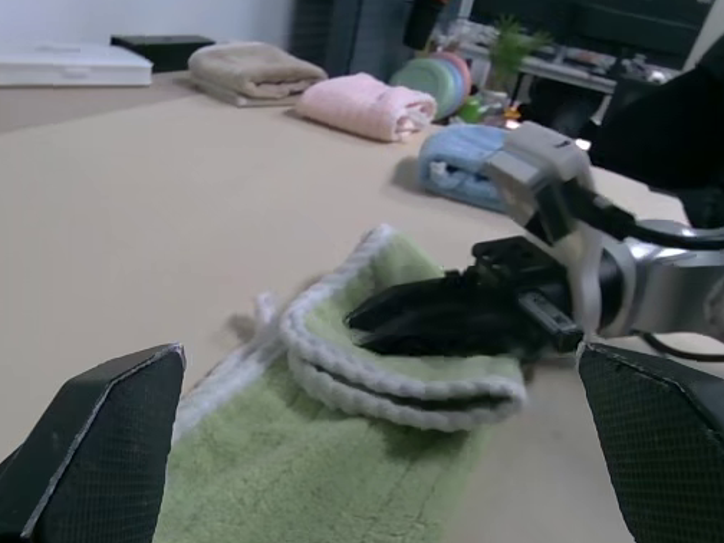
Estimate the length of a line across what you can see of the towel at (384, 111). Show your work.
True size ~ 15.7 cm
Edge pixels: (310, 87), (427, 126)
Size in pixels = sqrt((427 - 310)**2 + (126 - 87)**2) = 123 px
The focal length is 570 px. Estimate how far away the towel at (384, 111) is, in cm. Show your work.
Depth = focal length * true size / size in pixels = 570 * 15.7 / 123 = 72.8 cm
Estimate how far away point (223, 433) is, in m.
0.215
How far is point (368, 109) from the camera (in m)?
0.664
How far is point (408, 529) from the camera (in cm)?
19.6
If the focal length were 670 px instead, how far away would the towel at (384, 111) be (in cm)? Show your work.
Depth = focal length * true size / size in pixels = 670 * 15.7 / 123 = 85.5 cm
